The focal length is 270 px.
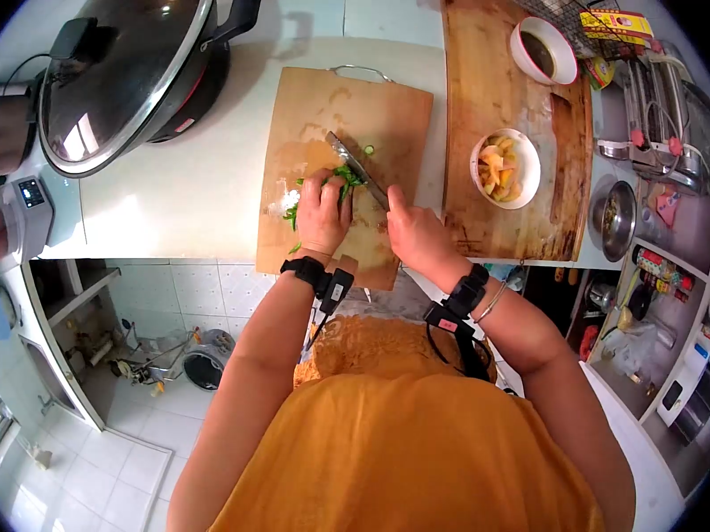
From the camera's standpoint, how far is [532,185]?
37.0 cm

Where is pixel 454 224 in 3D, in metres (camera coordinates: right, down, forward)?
(0.175, -0.074, 0.455)

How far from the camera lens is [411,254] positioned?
1.106 feet

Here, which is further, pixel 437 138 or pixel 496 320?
pixel 437 138

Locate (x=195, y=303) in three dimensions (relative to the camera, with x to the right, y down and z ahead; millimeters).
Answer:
(-861, 199, 1283)

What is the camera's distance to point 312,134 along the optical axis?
0.384 meters

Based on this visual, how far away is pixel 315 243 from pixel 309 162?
13.0 centimetres

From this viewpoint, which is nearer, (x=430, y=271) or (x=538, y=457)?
(x=538, y=457)

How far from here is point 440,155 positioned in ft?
1.395

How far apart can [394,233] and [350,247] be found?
0.128 metres

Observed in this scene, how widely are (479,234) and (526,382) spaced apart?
0.909 feet

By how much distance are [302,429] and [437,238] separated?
10.17 inches

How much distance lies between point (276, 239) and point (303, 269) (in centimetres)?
9.6

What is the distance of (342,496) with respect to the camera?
0.441 ft

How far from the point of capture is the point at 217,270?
1.215 m

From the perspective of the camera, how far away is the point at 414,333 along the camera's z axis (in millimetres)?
404

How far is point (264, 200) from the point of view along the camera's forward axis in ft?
1.371

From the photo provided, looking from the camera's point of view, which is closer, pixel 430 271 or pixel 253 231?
pixel 430 271

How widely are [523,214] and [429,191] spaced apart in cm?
20.3

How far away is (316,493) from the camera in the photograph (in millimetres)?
136

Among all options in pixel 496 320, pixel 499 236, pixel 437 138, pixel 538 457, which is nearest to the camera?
pixel 538 457

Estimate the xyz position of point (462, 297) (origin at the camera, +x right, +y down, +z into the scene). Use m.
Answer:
(0.132, 0.038, 0.314)

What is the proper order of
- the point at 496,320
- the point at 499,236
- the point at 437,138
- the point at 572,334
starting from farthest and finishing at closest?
the point at 572,334 > the point at 499,236 > the point at 437,138 > the point at 496,320
